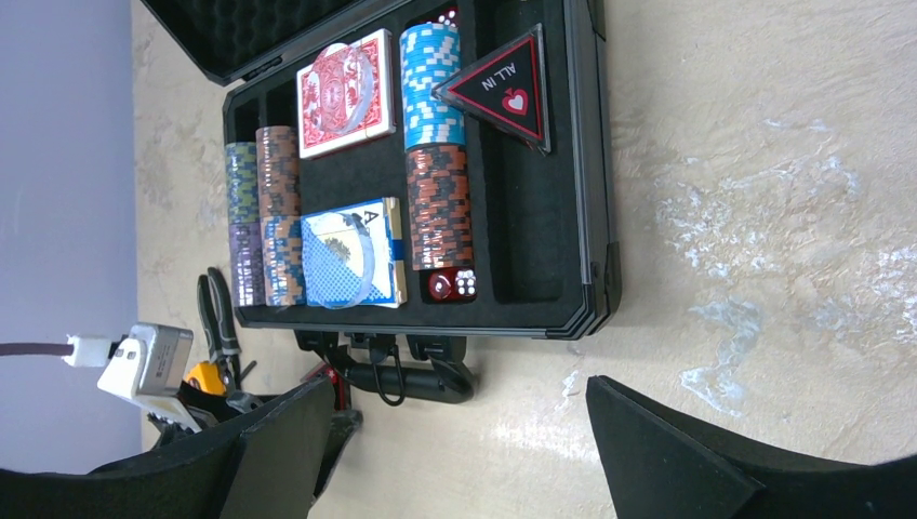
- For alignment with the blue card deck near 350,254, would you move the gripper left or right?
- For the blue card deck near 350,254, it's left.
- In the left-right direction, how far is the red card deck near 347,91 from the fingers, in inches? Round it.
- From here, 3 in to the left.
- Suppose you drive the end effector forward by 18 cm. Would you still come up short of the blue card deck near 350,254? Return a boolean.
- False
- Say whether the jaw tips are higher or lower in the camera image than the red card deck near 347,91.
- The jaw tips are lower in the camera image.
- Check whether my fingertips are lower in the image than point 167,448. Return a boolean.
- False.
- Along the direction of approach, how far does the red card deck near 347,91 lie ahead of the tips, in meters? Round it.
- 0.22 m more.
